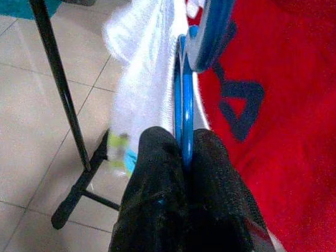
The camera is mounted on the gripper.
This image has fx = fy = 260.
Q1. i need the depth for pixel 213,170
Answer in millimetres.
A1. 69 millimetres

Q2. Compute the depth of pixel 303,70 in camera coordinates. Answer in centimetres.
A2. 22.3 centimetres

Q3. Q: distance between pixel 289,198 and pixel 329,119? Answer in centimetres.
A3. 8.0 centimetres

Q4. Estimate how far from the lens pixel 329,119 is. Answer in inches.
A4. 7.8 inches

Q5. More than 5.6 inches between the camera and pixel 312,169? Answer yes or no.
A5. yes

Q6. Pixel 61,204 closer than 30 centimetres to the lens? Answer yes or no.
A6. no

